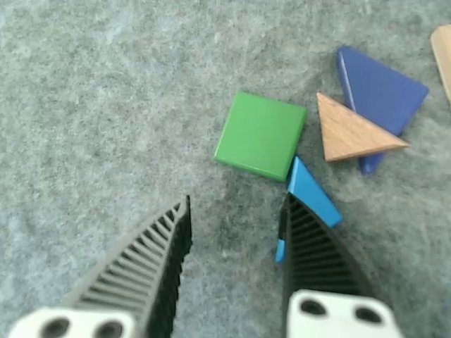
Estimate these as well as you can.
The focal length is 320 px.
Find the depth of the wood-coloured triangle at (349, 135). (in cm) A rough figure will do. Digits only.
13
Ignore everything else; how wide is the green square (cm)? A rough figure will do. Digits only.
3
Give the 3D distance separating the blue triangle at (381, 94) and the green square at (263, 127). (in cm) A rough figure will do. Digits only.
5
